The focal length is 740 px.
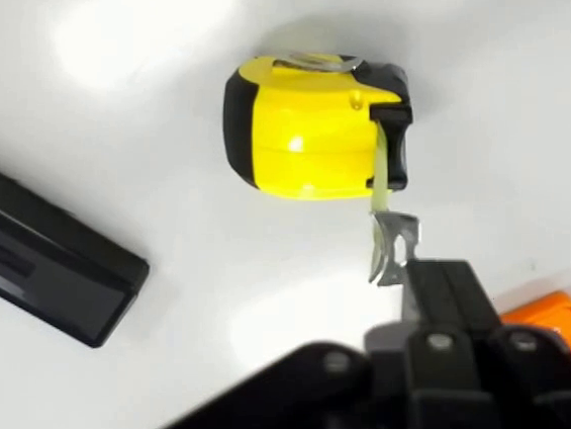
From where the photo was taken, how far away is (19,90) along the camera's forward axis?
0.361 metres

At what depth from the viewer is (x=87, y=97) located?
0.361 metres

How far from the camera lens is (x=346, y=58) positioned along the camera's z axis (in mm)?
314

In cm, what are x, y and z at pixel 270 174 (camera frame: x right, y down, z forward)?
(-0.6, -1.5, 28.7)

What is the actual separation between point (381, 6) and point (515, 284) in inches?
6.43

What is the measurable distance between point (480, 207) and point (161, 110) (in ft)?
0.545

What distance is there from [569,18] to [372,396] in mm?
265

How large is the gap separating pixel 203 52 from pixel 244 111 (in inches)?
3.08

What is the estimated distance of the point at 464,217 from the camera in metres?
0.376

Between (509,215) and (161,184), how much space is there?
7.00 inches

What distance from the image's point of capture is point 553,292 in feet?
1.278

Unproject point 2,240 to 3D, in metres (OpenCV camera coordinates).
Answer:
(-0.139, 0.013, 0.368)

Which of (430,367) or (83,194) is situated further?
(83,194)

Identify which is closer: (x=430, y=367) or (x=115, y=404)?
(x=430, y=367)

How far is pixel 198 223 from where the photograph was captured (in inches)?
15.28

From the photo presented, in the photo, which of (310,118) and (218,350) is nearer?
(310,118)

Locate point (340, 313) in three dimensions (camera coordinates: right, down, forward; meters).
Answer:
(0.030, 0.054, 0.405)

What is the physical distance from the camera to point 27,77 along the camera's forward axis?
0.358 m

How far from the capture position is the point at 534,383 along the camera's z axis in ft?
0.373

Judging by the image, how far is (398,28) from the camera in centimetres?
33.7

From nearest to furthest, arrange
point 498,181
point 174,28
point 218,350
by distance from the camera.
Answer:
point 174,28 → point 498,181 → point 218,350

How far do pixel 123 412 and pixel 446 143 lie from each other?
0.250 metres

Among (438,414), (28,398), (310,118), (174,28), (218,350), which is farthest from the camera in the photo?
(28,398)
